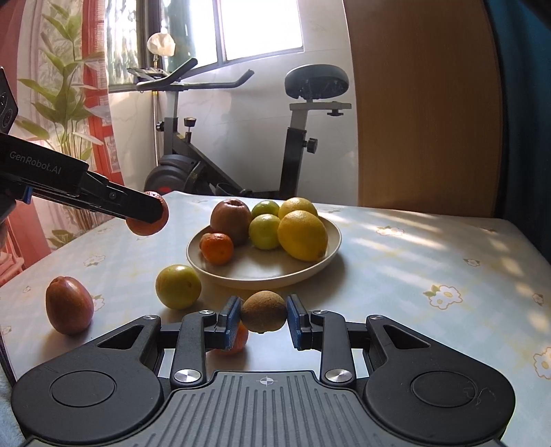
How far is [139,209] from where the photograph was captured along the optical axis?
14.5 cm

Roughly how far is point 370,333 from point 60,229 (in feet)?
3.094

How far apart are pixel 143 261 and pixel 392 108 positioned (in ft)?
1.656

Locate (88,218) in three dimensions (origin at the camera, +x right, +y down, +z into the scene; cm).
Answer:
(-63.4, -8.0, 76.7)

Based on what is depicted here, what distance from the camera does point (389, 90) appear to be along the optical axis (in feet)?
1.235

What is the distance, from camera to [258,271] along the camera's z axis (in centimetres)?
29.5

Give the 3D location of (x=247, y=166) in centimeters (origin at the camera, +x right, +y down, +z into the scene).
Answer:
(-8.5, -37.3, 125.4)

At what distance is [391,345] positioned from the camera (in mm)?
66

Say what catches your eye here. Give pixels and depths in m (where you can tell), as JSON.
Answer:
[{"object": "red oval fruit", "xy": [69, 306], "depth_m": 0.199}, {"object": "exercise bike", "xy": [205, 162], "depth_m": 1.010}, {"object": "yellow-green fruit", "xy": [177, 286], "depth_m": 0.233}, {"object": "small mandarin", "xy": [237, 341]}, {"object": "plate", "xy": [261, 274]}, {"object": "wooden panel", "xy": [424, 103], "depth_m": 0.357}]

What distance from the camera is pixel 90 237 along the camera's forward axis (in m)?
0.473

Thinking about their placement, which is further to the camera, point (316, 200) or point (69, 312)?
point (316, 200)

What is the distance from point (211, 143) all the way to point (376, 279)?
48.56 inches

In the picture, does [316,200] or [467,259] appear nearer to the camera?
[467,259]

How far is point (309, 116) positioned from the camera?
3.328 feet

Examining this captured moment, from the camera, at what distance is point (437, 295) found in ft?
0.715

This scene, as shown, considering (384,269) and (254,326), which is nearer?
(254,326)

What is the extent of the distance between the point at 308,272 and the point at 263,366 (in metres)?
0.104

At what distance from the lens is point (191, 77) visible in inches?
45.14
